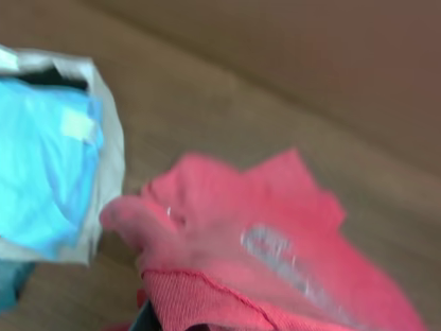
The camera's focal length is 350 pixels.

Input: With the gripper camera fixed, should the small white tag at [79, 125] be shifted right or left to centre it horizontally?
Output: right
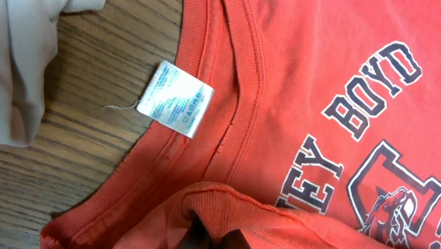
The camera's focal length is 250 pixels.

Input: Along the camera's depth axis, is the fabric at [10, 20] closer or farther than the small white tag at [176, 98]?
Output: closer
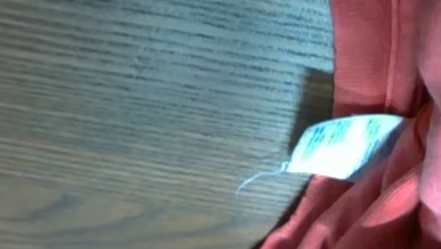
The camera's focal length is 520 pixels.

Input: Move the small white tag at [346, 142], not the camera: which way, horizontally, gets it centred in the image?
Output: left
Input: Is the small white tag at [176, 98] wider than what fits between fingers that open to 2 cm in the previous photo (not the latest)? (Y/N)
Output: Y
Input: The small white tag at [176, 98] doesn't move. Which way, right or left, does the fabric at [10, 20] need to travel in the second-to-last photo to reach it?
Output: right
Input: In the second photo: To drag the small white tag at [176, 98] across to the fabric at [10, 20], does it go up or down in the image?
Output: up
